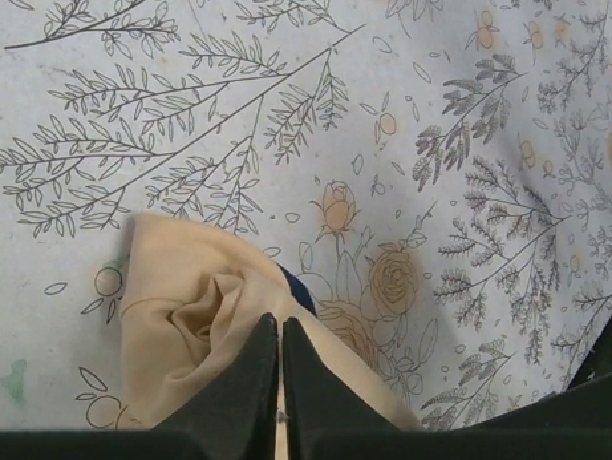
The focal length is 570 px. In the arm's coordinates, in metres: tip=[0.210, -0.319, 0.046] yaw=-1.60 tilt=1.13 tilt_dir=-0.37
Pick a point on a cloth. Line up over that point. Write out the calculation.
Cloth: pixel (207, 282)
Where the gripper would land: (211, 328)
Gap right in the image ≈ -0.012 m
Gap up in the image ≈ 0.012 m
Image right, in the arm's axes = (cos(yaw), sin(yaw)) = (cos(-1.60), sin(-1.60)) = (-0.029, -1.000)
Image up, in the arm's axes = (-sin(yaw), cos(yaw)) = (1.000, -0.029)
Move = gap right * image right + gap up * image up = -0.012 * (-0.029, -1.000) + 0.012 * (1.000, -0.029) = (0.012, 0.012) m
Goal = tip + move = (0.210, -0.319) + (0.012, 0.012) = (0.222, -0.307) m
Distance to move = sqrt(0.012^2 + 0.012^2) = 0.017 m
Lined up already (within 0.02 m)? 0.017 < 0.02, so yes
